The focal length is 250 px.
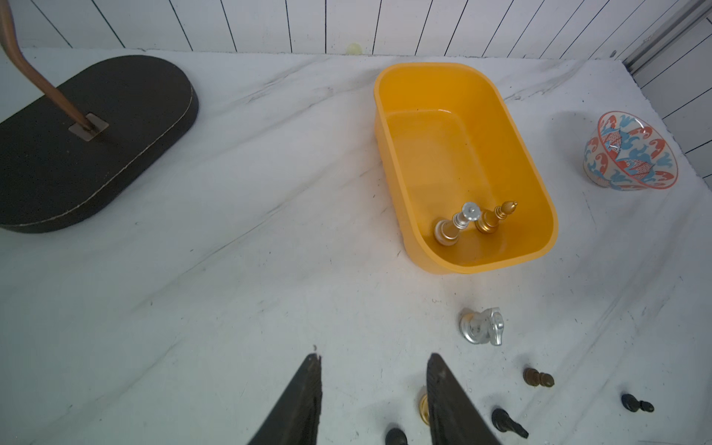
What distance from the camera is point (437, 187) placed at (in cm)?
31.9

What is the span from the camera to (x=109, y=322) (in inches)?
8.44

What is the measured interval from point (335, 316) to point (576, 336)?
276mm

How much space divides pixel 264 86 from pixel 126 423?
345 millimetres

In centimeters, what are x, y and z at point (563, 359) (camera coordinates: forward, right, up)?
(27.6, 21.5, -14.0)

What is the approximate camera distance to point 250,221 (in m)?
0.265

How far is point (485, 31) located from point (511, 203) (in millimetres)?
322

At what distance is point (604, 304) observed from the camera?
30.9 centimetres

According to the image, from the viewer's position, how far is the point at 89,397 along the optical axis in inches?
7.73

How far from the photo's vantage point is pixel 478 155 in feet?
1.139

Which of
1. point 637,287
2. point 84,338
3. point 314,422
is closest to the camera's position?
point 314,422

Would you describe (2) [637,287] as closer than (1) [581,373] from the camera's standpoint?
No

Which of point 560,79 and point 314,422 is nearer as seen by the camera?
point 314,422

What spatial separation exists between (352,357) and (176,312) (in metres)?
0.165

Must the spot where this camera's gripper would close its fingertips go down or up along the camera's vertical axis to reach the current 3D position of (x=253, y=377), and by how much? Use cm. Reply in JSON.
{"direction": "down", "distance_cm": 7.6}

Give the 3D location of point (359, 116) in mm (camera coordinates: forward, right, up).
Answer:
(339, -12, 135)

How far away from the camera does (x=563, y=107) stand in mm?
425

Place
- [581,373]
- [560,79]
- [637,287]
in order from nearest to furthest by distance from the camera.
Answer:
[581,373]
[637,287]
[560,79]

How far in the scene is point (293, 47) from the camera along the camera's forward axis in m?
0.376

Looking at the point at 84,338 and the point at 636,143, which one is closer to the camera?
the point at 84,338

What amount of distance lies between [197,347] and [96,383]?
0.072 m

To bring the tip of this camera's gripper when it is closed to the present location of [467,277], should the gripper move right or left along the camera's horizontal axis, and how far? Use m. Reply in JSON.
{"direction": "right", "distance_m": 0.114}

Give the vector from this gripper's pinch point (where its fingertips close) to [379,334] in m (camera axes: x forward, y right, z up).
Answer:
(0.155, 0.011, -0.053)

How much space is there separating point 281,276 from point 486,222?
9.37 inches

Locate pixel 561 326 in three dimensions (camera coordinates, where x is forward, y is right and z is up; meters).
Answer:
(0.289, 0.223, -0.111)

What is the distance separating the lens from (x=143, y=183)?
259 mm

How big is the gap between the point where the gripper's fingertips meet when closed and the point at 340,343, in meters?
0.159
